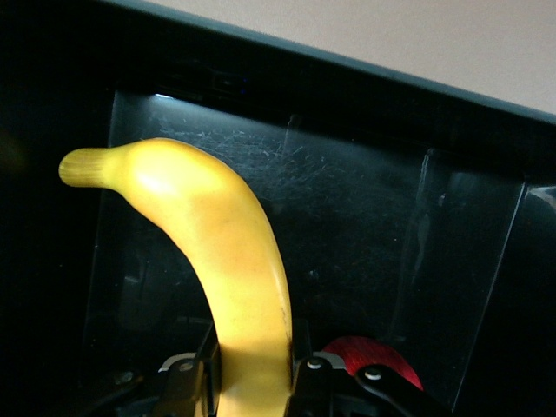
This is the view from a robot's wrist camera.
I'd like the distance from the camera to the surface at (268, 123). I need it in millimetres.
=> 224
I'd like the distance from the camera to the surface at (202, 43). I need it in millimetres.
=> 130
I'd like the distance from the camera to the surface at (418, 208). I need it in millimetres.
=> 251
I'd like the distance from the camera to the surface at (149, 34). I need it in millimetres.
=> 131
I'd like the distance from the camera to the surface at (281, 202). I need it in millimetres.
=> 235
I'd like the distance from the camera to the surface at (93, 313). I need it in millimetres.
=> 230
